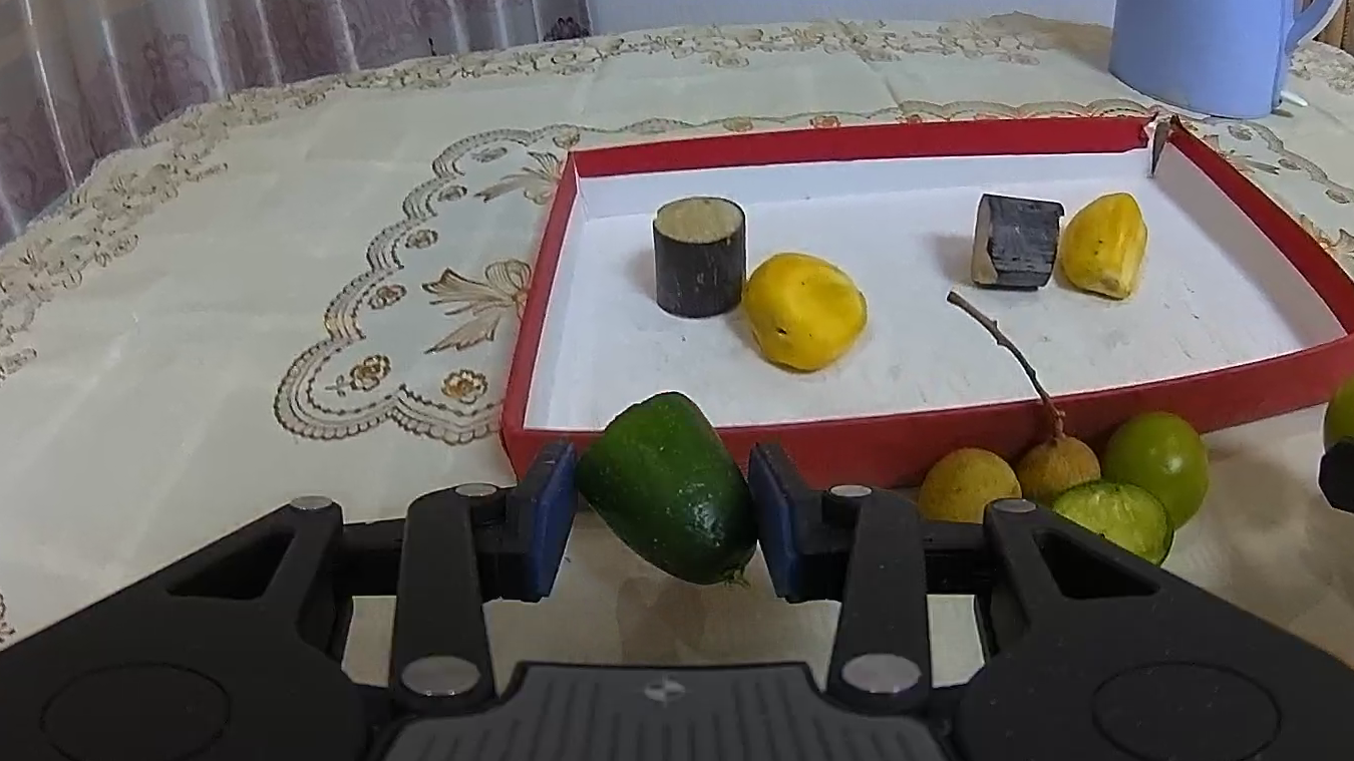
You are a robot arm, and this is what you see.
**Question:** If the thin twig had been mistakenly moved to exactly where the green fruit at (660, 474) is, which way would it need to go back in the image, right or left? Format: JSON
**Answer:** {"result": "right"}

**Question:** If you cut the photo in half but wanted to keep the thin twig, which half would you throw away, left or right? Format: JSON
**Answer:** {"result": "left"}

**Question:** A robot computes the horizontal offset from the green fruit at (660, 474) to the blue kettle in image pixels, with x increasing rightward. Is that offset negative or positive? Format: JSON
**Answer:** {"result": "positive"}

**Question:** In a camera frame with z pointing forward, is the z-offset from the thin twig to the blue kettle positive or negative? Format: JSON
**Answer:** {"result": "positive"}

**Question:** First claim: the blue kettle is not nearer the camera than the green fruit at (660, 474). Second claim: the green fruit at (660, 474) is not nearer the camera than the blue kettle. Which is mistaken, the second claim or the first claim? Format: JSON
**Answer:** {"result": "the second claim"}

**Question:** If the camera focused exactly on the green fruit at (660, 474), would the thin twig be blurred because it lies in front of the focus or behind the focus? Format: JSON
**Answer:** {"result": "behind the focus"}

